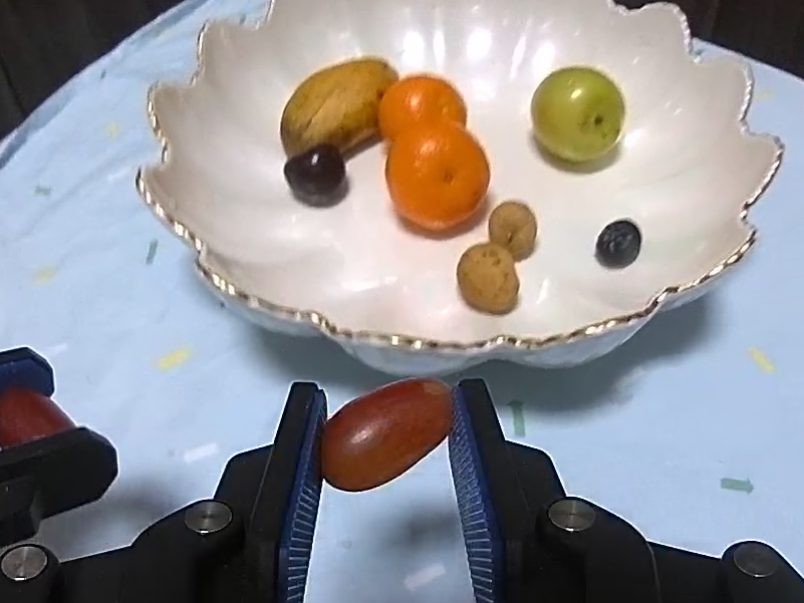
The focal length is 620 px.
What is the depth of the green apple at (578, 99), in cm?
30.4
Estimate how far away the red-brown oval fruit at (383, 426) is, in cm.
11.8
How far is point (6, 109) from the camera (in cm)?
67.0
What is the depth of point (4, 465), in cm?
9.9
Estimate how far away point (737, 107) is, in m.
0.253
